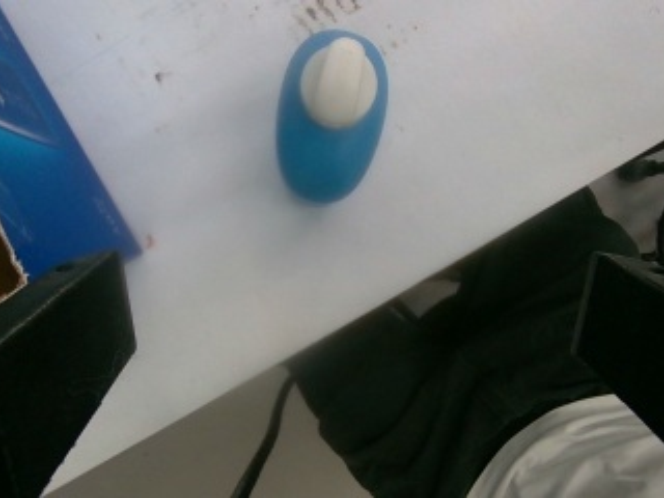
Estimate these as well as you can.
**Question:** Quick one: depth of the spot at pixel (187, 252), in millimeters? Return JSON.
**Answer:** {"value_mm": 376}

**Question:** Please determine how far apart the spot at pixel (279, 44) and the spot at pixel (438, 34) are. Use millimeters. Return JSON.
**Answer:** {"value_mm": 133}

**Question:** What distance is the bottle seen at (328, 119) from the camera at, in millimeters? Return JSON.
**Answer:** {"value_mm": 194}

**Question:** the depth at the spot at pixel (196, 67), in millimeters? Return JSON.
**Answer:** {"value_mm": 364}

